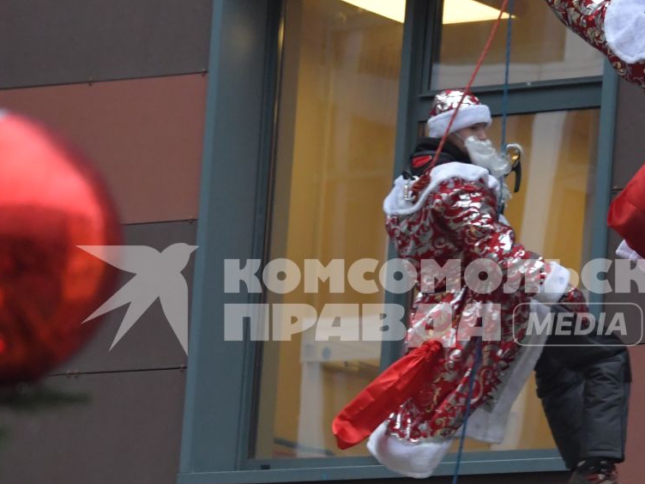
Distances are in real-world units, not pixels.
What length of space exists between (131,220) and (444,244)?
512 cm

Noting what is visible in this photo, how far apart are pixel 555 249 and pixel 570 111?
23.3 inches

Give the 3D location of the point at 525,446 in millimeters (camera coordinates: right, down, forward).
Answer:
(818, 825, 21269)

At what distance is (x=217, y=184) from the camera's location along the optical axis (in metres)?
22.8

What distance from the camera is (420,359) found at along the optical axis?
18.2m

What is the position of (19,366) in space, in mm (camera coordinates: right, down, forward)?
(-462, 189, 8056)

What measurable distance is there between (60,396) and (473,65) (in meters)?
13.7

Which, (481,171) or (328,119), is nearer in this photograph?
(481,171)

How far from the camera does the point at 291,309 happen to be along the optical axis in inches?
898

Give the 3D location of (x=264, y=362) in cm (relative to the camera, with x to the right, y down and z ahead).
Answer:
(-25, 52, 2288)

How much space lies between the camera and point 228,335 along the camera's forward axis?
22.7m

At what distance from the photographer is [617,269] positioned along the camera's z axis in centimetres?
2092

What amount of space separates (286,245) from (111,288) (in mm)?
14589

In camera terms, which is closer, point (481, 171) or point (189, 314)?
point (481, 171)

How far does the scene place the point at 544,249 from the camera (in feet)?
71.3

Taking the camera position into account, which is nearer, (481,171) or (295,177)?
(481,171)

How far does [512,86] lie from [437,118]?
13.2 ft

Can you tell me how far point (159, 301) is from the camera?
74.9ft

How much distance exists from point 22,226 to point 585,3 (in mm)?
8546

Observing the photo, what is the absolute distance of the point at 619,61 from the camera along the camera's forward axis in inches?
634

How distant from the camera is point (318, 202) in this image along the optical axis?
75.7 ft
